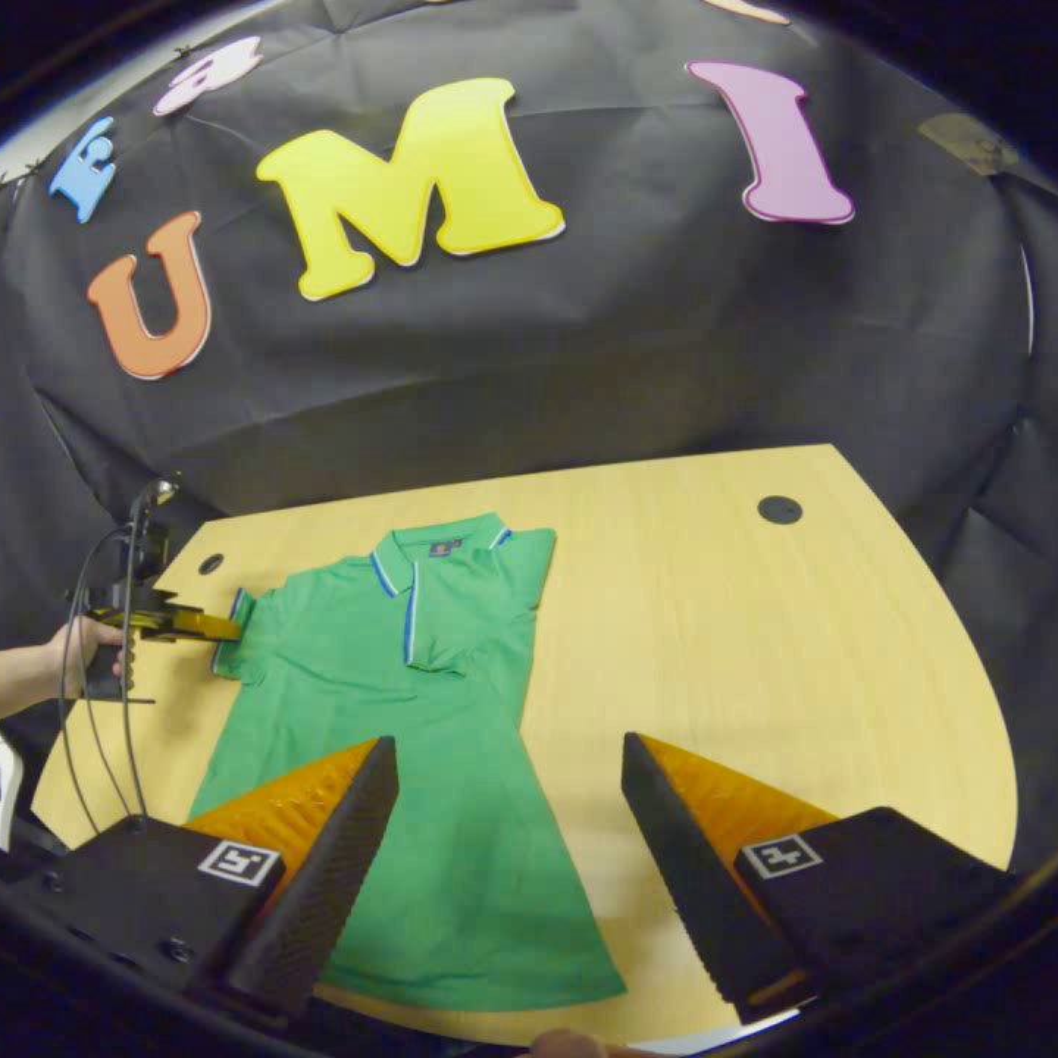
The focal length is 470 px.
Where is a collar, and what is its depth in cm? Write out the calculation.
Position in the image: (482, 531)
Edge pixels: (376, 572), (494, 513)
Size in pixels = sqrt((494 - 376)^2 + (572 - 513)^2) = 132 px
Physical size: about 16.9 cm
Distance from the camera = focal length * physical size / size in pixels = 470 * 16.9 / 132 = 60.2 cm
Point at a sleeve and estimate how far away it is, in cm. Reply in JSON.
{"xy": [476, 597], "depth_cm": 48.0}
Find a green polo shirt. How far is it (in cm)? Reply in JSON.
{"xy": [385, 648], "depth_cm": 44.9}
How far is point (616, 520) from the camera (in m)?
0.539
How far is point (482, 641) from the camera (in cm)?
43.0
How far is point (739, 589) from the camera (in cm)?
40.7
